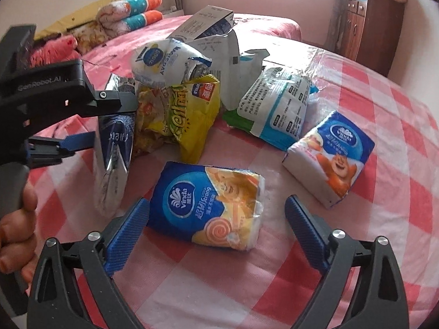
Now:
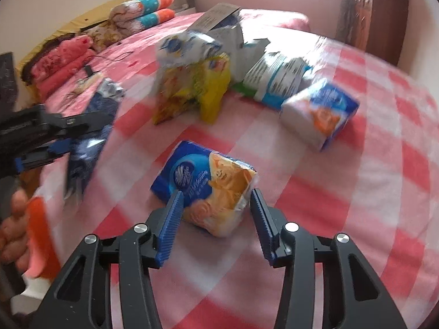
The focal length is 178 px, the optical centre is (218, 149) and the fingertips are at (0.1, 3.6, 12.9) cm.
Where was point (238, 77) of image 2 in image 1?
[230, 104]
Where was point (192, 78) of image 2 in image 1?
[169, 107]
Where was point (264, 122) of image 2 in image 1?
[264, 167]
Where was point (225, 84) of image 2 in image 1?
[213, 114]
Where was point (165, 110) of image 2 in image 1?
[138, 144]
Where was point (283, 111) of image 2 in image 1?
[289, 156]
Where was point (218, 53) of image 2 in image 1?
[205, 73]
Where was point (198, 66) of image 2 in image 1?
[179, 90]
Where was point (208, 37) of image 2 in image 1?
[194, 49]
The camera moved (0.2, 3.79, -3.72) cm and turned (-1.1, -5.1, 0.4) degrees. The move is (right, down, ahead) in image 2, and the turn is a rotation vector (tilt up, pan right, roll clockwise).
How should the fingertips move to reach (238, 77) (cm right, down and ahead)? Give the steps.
Same point in image 1: (230, 104)
Lens distortion: too large to triangulate
Depth ~ 19.3 cm
Right of the camera ~ 2.2 cm
Down from the camera ~ -8.4 cm
Offset = (right, down, depth) - fingertips = (2.2, -8.4, 19.3) - (0.1, 3.6, 12.9) = (2.1, -12.0, 6.4) cm
Would the fingertips close on that exact spot? no
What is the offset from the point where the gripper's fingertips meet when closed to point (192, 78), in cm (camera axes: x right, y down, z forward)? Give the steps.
Same point in image 1: (169, 107)
Lens distortion: too large to triangulate
Depth ~ 17.6 cm
Right of the camera ~ -2.8 cm
Down from the camera ~ -7.6 cm
Offset = (right, down, depth) - fingertips = (-2.8, -7.6, 17.6) - (0.1, 3.6, 12.9) = (-2.9, -11.2, 4.7) cm
Would the fingertips close on that exact spot? no
